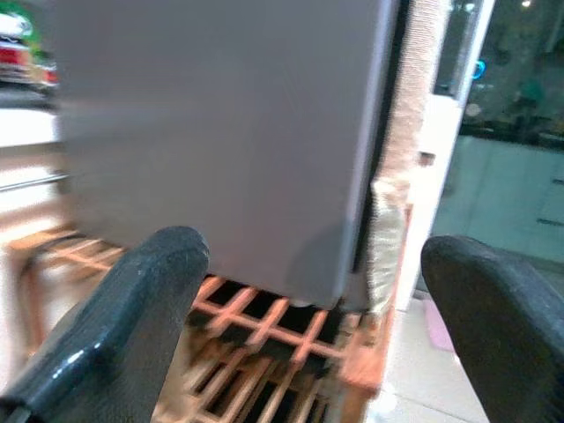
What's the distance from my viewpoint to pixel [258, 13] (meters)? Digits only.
0.330
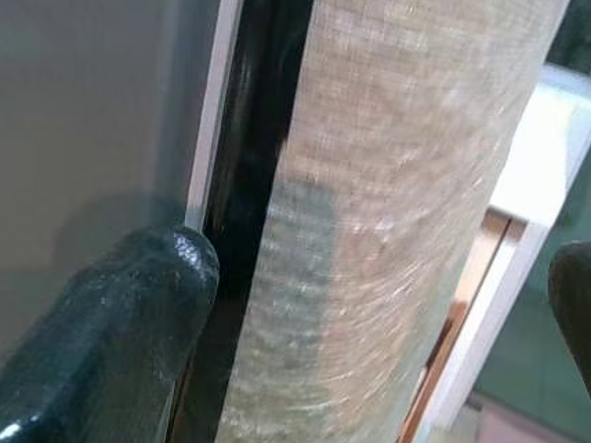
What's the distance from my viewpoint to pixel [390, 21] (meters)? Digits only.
0.080
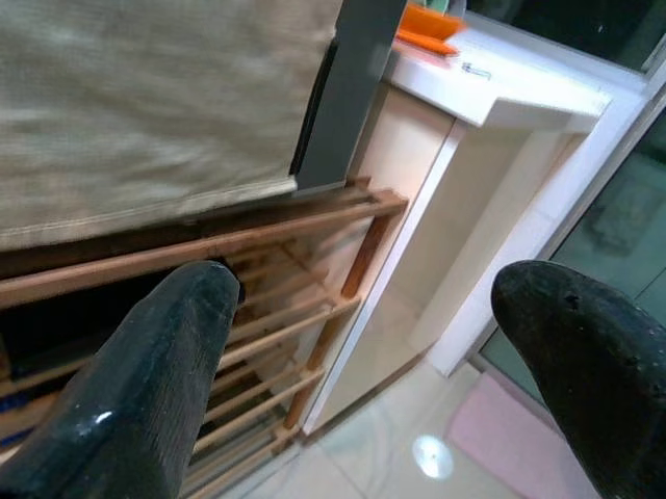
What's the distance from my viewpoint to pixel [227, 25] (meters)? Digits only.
0.264
